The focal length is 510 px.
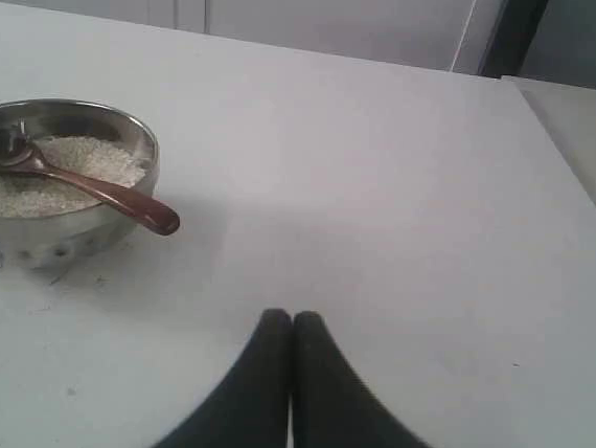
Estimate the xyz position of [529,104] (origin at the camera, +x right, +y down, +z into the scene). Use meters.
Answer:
(0.309, -0.160, 0.693)

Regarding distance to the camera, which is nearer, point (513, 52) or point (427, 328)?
point (427, 328)

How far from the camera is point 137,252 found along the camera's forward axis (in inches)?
14.85

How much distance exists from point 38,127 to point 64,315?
0.487 feet

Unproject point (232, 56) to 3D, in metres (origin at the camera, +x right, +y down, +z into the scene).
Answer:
(-0.091, -0.233, 0.709)

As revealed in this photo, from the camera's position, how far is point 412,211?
459 mm

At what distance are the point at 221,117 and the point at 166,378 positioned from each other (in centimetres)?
33.2

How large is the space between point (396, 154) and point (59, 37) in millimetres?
487

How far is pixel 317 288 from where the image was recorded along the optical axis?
370mm

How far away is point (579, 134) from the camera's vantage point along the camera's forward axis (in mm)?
630

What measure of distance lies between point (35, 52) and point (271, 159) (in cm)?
36.7

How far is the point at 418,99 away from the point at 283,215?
31.6 cm

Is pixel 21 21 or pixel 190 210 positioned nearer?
pixel 190 210

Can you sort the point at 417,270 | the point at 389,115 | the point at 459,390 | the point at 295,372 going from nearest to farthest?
1. the point at 295,372
2. the point at 459,390
3. the point at 417,270
4. the point at 389,115

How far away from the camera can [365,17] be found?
0.784 metres

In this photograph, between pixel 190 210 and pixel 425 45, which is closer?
pixel 190 210

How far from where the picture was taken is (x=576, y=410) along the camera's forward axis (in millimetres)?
315

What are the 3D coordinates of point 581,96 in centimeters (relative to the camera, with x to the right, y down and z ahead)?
(39.8, -17.8, 73.0)

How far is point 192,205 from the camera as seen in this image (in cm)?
42.9

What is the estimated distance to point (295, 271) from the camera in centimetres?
38.1

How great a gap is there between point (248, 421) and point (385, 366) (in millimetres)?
267

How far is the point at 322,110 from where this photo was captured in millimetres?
604

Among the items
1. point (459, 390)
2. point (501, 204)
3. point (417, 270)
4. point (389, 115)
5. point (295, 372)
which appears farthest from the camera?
point (389, 115)
